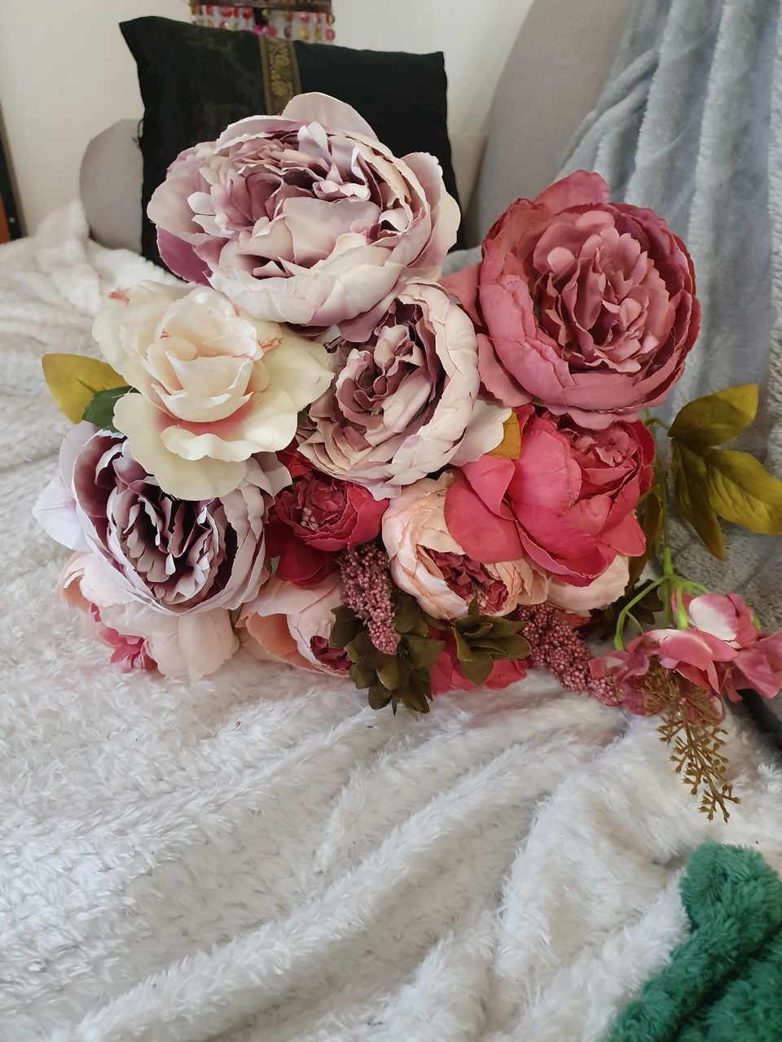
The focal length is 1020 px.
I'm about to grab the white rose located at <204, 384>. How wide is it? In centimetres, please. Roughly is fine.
9 cm.
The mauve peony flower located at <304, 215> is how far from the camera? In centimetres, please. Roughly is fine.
38 cm.
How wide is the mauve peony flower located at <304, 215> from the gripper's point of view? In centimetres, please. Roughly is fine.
12 cm.
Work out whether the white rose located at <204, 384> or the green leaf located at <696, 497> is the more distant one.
The green leaf.
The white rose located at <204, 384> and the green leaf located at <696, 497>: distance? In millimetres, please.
258 mm.
